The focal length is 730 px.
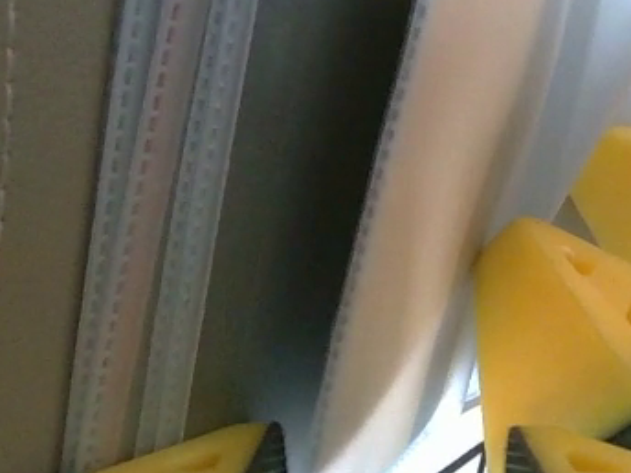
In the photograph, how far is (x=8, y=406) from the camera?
72 millimetres

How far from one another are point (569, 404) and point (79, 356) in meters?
0.06

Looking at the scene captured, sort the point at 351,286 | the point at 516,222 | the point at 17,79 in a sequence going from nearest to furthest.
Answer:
1. the point at 17,79
2. the point at 351,286
3. the point at 516,222

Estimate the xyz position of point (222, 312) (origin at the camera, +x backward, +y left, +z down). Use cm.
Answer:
(-8.7, 1.1, 0.9)

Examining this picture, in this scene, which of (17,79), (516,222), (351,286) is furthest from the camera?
(516,222)

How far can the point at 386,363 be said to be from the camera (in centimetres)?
10.3

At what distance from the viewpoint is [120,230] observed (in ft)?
0.24

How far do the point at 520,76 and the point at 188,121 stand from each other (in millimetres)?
53

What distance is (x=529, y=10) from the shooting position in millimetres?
96

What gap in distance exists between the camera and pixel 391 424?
0.371 ft

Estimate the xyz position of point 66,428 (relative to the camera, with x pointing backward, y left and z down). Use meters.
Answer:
(-0.077, 0.025, 0.019)

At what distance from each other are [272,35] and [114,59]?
18 mm

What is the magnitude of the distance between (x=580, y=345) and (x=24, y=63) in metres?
0.07

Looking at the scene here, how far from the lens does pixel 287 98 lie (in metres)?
0.08

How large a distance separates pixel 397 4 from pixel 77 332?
0.05 meters

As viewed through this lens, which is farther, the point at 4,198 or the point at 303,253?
the point at 303,253

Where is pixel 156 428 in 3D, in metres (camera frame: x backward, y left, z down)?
(-0.086, 0.018, 0.022)

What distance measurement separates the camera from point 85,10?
6.3 centimetres

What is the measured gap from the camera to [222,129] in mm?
77

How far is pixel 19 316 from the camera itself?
69mm

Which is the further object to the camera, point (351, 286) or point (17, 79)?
point (351, 286)

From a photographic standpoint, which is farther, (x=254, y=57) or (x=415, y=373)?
(x=415, y=373)
